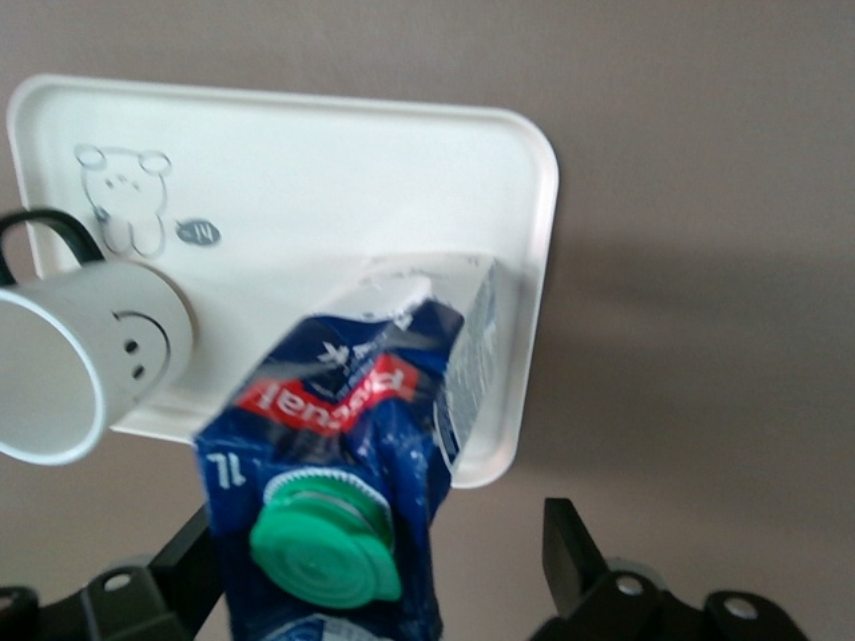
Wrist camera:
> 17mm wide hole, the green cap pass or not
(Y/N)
N.
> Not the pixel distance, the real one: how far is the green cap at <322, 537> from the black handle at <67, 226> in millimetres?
~277mm
